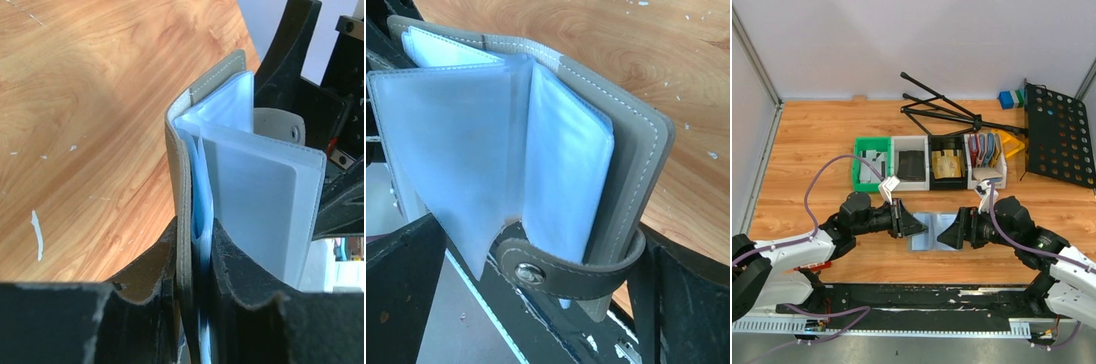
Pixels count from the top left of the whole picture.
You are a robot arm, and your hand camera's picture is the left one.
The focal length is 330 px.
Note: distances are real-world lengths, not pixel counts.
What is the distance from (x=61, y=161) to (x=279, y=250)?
0.17 m

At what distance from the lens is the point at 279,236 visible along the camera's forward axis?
0.457ft

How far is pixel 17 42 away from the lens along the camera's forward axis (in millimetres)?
232

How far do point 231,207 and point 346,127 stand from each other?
0.11m

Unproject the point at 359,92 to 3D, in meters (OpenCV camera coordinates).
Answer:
(0.114, -0.058, 0.204)

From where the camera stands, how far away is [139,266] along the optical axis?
3.52 inches

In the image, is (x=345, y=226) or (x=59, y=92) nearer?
(x=345, y=226)

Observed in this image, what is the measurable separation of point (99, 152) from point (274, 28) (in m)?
0.51

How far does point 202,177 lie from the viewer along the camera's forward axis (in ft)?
0.40

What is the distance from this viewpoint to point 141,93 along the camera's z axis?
331 mm

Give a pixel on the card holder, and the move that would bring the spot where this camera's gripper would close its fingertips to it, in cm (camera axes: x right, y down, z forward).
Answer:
(228,175), offset (1.2, -2.2, -1.4)

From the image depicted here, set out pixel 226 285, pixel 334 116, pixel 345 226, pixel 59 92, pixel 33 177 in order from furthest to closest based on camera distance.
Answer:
pixel 59 92
pixel 33 177
pixel 334 116
pixel 345 226
pixel 226 285

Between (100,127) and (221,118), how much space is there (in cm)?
15.5

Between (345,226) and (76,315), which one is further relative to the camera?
(345,226)

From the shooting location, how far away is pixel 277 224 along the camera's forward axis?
0.448 ft

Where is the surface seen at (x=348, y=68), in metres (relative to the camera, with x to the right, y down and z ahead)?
(0.109, -0.074, 0.208)

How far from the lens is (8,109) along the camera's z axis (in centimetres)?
22.0

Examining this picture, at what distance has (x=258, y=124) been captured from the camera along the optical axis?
0.624ft
